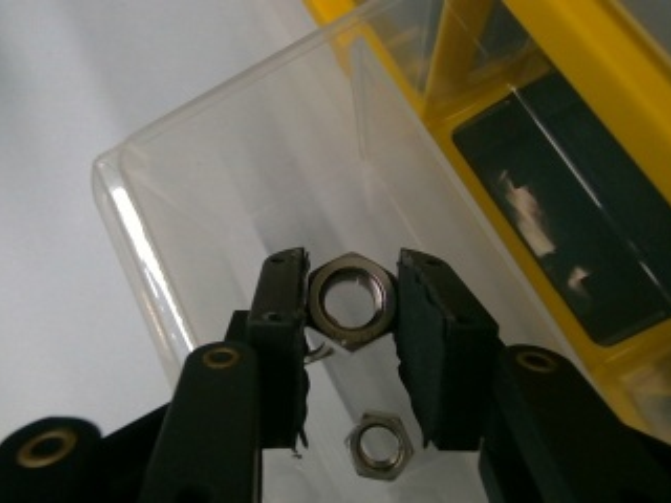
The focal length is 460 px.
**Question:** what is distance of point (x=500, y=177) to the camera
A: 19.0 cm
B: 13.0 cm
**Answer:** A

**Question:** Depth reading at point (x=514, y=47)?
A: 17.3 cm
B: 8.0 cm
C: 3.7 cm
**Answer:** A

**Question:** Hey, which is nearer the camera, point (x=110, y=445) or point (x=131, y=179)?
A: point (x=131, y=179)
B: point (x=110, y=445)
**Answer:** B

